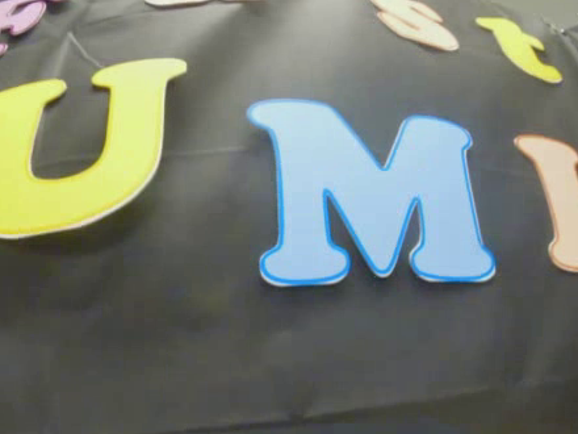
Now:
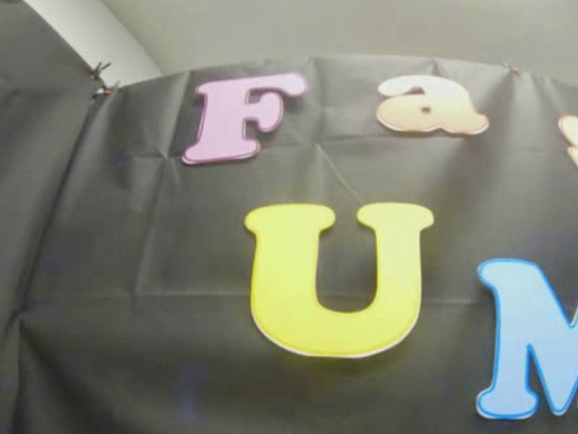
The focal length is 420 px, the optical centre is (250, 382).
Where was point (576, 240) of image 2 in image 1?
[384, 89]
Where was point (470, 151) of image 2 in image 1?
[250, 14]
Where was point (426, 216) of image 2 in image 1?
[177, 66]
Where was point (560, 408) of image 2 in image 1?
[384, 267]
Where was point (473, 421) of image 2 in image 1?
[261, 294]
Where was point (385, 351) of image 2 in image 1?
[118, 214]
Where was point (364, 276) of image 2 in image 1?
[93, 137]
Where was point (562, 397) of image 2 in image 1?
[385, 253]
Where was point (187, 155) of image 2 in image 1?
out of view
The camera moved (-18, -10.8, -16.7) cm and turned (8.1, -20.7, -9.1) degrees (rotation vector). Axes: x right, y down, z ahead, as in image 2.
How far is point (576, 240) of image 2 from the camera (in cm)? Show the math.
Match in image 1: (384, 89)
Lens distortion: too large to triangulate
Estimated depth ≈ 60.0 cm
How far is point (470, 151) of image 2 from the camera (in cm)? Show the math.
Match in image 1: (250, 14)
Lens distortion: too large to triangulate
Estimated depth ≈ 67.3 cm
